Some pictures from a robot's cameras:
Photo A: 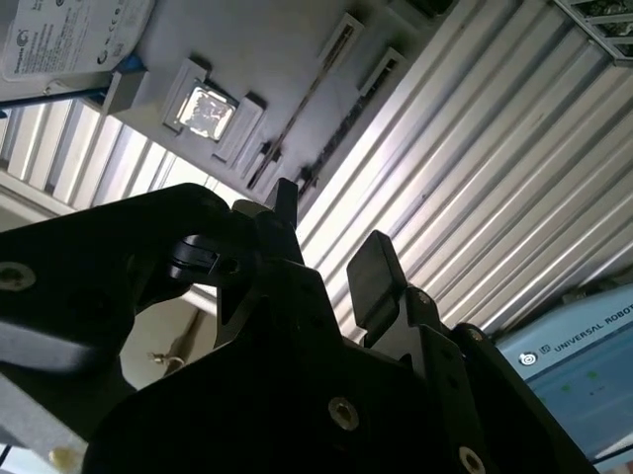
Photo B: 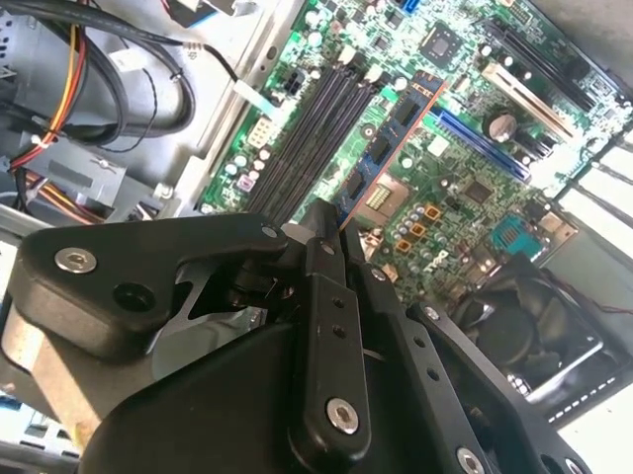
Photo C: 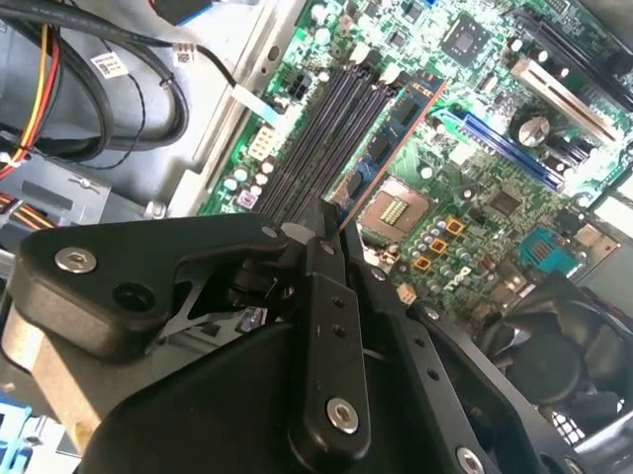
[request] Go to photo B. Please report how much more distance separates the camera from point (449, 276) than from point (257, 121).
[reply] 9.1 centimeters
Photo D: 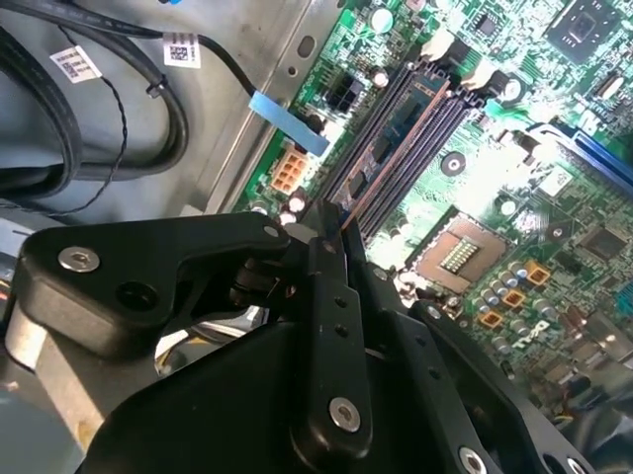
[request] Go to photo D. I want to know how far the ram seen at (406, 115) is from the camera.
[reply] 16.8 centimeters
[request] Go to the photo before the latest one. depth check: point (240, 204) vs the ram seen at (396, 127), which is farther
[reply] point (240, 204)
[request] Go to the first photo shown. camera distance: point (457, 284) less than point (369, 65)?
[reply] no
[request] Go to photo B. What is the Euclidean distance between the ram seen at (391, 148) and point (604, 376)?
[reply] 19.1 centimeters
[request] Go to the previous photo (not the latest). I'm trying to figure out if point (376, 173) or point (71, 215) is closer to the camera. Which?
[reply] point (376, 173)
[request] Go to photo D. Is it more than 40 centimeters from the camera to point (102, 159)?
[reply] no
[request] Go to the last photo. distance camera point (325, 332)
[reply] 7.9 centimeters
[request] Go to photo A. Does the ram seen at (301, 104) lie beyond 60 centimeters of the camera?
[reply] no
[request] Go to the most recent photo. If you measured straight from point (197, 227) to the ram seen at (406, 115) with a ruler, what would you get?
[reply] 11.1 centimeters
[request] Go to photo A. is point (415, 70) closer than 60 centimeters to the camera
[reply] yes
